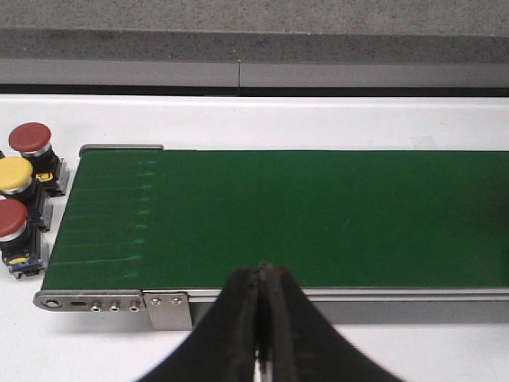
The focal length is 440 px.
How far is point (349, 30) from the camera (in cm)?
51.3
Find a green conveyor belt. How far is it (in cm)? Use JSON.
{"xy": [156, 219], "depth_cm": 37.5}
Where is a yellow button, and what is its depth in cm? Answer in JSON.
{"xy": [10, 173], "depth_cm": 39.2}
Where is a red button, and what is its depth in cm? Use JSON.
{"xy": [31, 137], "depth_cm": 42.0}
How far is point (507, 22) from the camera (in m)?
0.535
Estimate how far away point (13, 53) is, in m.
0.522
